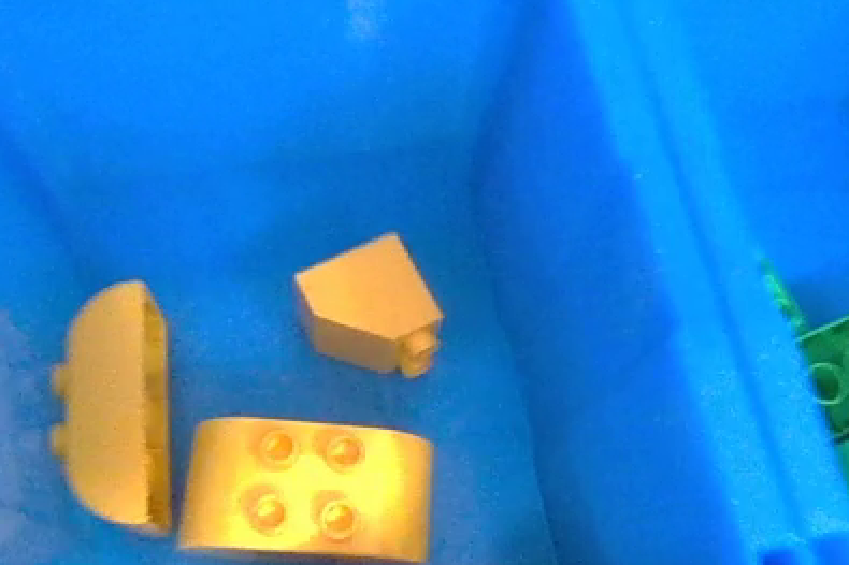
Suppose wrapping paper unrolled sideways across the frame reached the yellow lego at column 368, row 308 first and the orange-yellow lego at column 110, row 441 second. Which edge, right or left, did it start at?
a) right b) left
a)
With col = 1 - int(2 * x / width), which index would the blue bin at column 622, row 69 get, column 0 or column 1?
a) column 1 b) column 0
b)
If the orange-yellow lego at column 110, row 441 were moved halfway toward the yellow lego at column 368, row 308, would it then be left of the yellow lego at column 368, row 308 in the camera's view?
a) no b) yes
b)
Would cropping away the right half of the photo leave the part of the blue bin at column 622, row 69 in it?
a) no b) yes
a)
